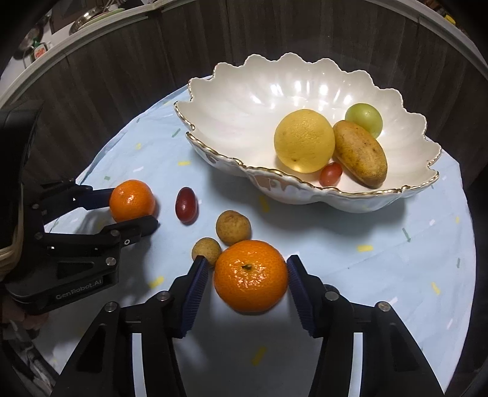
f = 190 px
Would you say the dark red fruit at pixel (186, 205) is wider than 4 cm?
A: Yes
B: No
B
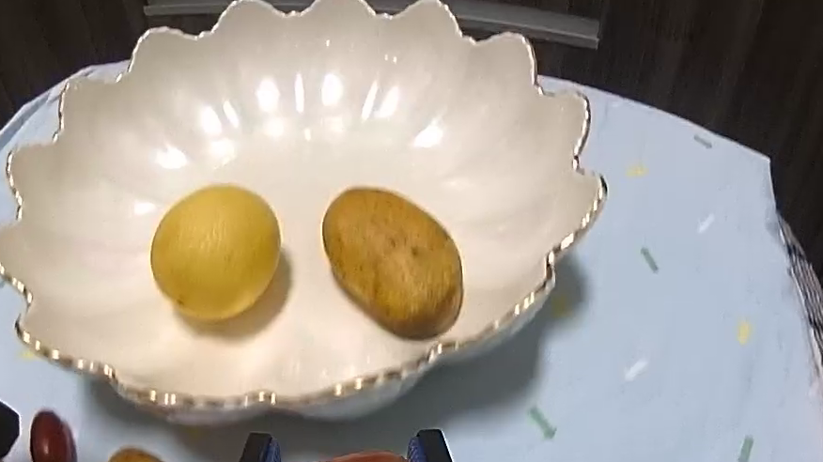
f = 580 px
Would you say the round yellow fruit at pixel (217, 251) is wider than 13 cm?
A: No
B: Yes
A
